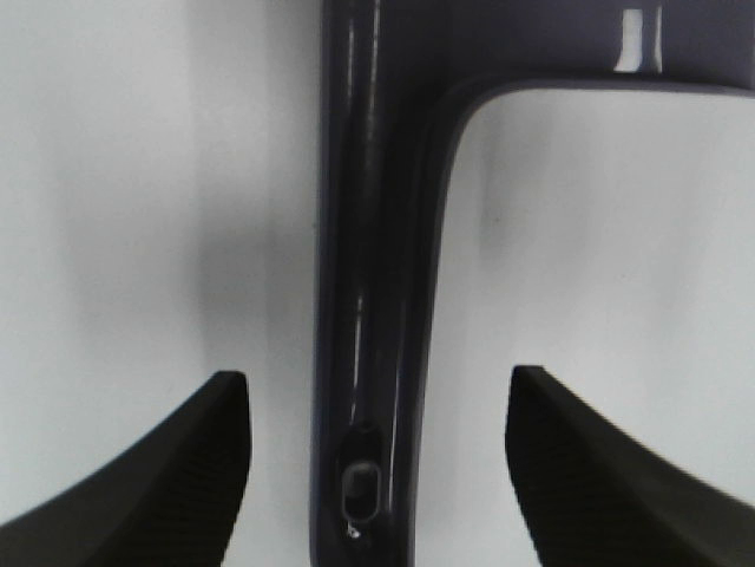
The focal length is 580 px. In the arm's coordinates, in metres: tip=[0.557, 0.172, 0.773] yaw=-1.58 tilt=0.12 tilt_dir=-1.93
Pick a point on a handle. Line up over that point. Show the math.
Handle: pixel (371, 294)
Spot straight below the gripper: (354, 305)
Offset right in the image: about 0.004 m
Offset up in the image: about 0.003 m
Image right, in the arm's axes = (cos(yaw), sin(yaw)) = (cos(-1.58), sin(-1.58)) = (-0.009, -1.000)
Image up, in the arm's axes = (-sin(yaw), cos(yaw)) = (1.000, -0.009)
Move = offset right * image right + offset up * image up = 0.004 * (-0.009, -1.000) + 0.003 * (1.000, -0.009) = (0.003, -0.004) m
Goal = tip + move = (0.557, 0.172) + (0.003, -0.004) = (0.560, 0.168) m
Distance to move = sqrt(0.003^2 + (-0.004)^2) = 0.005 m
Lined up already (within 0.02 m)? 0.005 < 0.02, so yes
